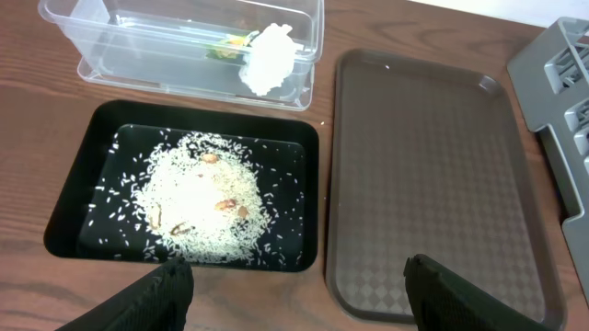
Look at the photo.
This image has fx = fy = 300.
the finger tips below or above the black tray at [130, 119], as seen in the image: Below
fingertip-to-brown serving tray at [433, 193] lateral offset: Right 19.0 cm
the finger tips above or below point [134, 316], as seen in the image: Above
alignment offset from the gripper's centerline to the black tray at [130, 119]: Left 21.5 cm and down 4.3 cm
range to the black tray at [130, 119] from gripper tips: 37.2 cm
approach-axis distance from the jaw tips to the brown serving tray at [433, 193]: 28.6 cm
